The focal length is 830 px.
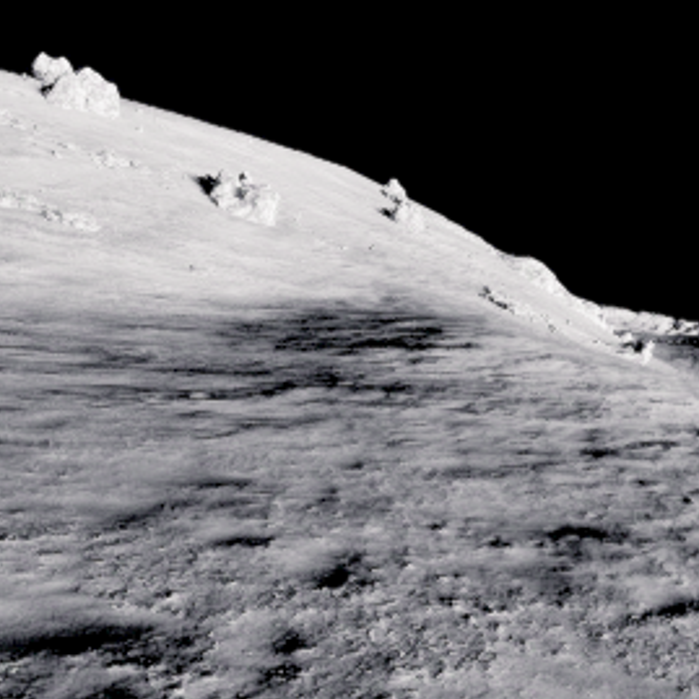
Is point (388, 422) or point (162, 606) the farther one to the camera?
point (388, 422)

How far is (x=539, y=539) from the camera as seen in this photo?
30.0ft

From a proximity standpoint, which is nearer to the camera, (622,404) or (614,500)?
(614,500)

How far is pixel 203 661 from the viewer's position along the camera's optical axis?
5.54 meters

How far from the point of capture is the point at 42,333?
818 inches

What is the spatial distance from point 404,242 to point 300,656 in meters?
72.7

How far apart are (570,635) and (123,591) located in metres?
3.50

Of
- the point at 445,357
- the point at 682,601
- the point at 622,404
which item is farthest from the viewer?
the point at 445,357

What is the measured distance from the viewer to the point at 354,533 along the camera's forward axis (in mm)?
8509

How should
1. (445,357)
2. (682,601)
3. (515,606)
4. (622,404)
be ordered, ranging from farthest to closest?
(445,357), (622,404), (682,601), (515,606)

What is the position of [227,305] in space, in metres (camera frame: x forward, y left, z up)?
(37.38, 5.43, 2.04)

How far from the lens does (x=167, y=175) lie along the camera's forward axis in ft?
209

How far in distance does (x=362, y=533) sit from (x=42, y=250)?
33.7m

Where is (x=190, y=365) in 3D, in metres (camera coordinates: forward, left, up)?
(19.20, 3.61, -0.32)

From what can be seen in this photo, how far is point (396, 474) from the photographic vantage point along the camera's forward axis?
11.2 m

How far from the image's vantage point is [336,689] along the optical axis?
17.7 ft

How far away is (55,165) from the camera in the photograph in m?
55.6

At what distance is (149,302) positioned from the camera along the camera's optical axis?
112 feet

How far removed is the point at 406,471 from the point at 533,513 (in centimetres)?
196

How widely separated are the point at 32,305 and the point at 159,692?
960 inches

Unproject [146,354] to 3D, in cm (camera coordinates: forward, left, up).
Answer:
(1987, 477, -9)

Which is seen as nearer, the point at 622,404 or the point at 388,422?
the point at 388,422

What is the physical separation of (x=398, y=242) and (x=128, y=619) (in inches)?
2811
